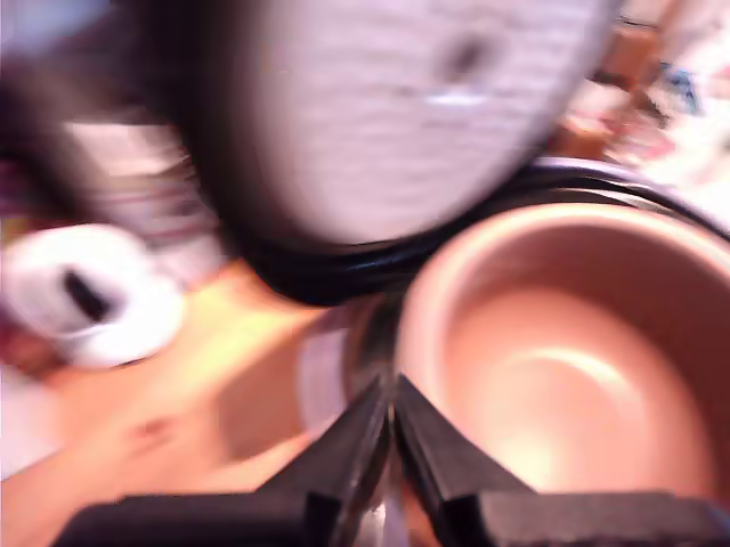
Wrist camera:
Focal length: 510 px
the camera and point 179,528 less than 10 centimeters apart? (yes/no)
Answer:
yes
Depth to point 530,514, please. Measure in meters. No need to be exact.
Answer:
Looks like 0.05 meters.
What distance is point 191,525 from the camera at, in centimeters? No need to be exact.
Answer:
Maybe 5 centimeters.
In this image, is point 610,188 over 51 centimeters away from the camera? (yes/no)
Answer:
no
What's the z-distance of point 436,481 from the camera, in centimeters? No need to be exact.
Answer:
The depth is 8 centimeters.
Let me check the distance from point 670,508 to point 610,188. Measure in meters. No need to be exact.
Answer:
Roughly 0.24 meters.
